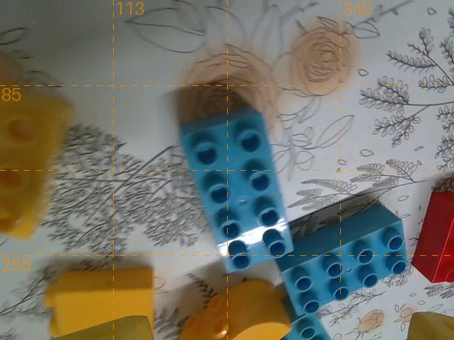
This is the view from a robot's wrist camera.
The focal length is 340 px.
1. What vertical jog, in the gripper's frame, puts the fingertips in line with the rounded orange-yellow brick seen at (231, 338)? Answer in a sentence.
I'd say 1.8 inches down.
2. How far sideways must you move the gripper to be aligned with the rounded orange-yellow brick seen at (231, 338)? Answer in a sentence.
It comes to 0.8 inches to the left.
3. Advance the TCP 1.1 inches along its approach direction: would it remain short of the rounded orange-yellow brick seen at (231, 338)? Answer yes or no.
Yes
